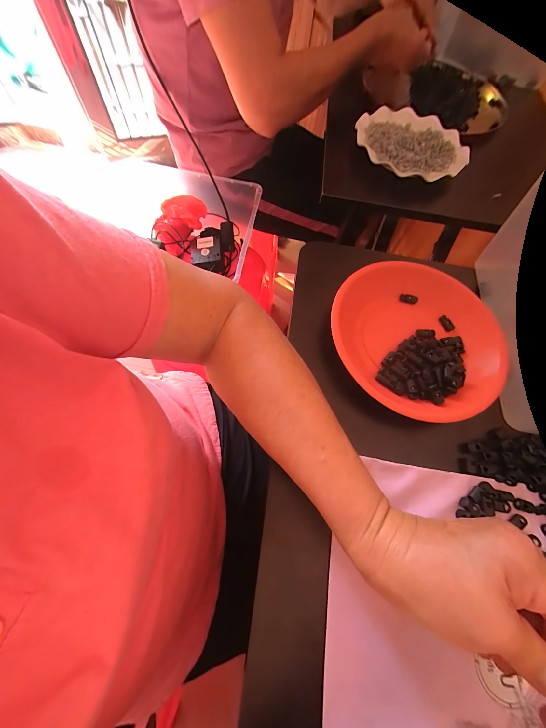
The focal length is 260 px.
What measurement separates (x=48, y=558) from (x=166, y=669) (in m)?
0.248

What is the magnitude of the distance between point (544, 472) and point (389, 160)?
1.540 ft

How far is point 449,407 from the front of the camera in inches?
10.44

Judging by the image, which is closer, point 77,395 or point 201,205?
point 77,395

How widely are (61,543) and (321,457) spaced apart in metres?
0.156

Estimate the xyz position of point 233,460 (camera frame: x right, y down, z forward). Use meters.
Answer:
(-0.054, 0.133, 0.360)

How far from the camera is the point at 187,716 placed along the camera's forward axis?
28.13 inches

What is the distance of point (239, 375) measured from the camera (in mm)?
219

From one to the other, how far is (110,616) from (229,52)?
67.3cm

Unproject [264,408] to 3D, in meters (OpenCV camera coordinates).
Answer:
(-0.007, 0.036, 0.209)

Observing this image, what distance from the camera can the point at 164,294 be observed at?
18.5cm

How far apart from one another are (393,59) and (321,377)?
25.81 inches

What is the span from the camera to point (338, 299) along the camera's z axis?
0.293 m

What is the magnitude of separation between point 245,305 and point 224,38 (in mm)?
430

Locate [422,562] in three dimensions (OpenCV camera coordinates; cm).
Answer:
(8.5, 11.3, 14.9)

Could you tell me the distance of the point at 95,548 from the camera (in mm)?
147

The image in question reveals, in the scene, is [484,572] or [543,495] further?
[543,495]

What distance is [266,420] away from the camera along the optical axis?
20.7 centimetres

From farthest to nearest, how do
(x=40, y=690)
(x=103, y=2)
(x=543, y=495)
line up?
(x=103, y=2), (x=543, y=495), (x=40, y=690)

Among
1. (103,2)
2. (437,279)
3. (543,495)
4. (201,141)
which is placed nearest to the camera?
(543,495)

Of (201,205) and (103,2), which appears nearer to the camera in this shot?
(201,205)

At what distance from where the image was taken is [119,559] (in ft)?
0.519

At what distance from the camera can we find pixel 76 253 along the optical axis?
140 millimetres
